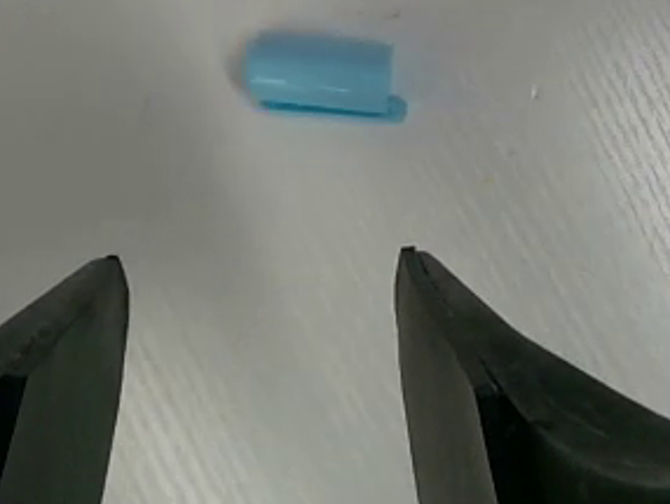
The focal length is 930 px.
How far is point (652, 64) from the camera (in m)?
0.26
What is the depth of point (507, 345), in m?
0.10
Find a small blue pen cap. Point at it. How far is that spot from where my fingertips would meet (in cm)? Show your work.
Where the fingertips would meet: at (260, 272), depth ≈ 14.9 cm
Small blue pen cap: at (296, 73), depth ≈ 25.2 cm
Forward = object depth − fingertip depth = 25.2 − 14.9 = 10.3 cm
Right of the fingertips ≈ 0.6 cm
Down from the fingertips ≈ -4.0 cm
Straight-line distance = √(forward² + right² + down²) = √(10.3² + 0.6² + (-4.0)²) = 11.1 cm
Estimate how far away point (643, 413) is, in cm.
8.3
